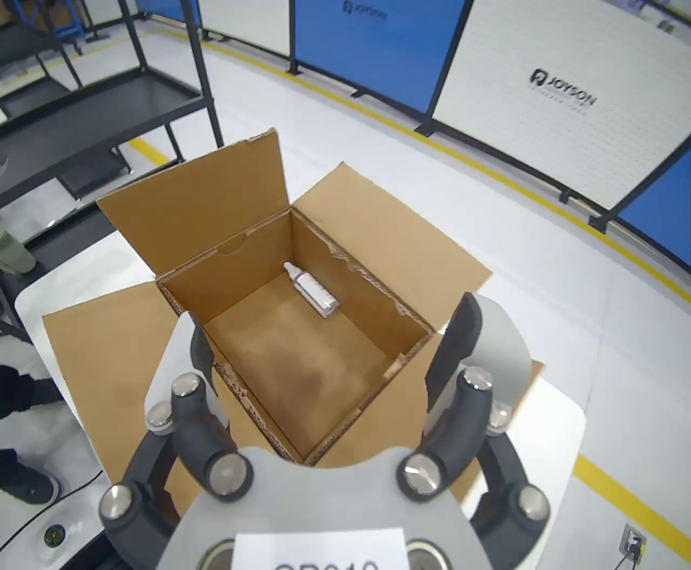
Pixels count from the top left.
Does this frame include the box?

Yes.

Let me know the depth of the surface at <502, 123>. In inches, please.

Maybe 72.0 in.

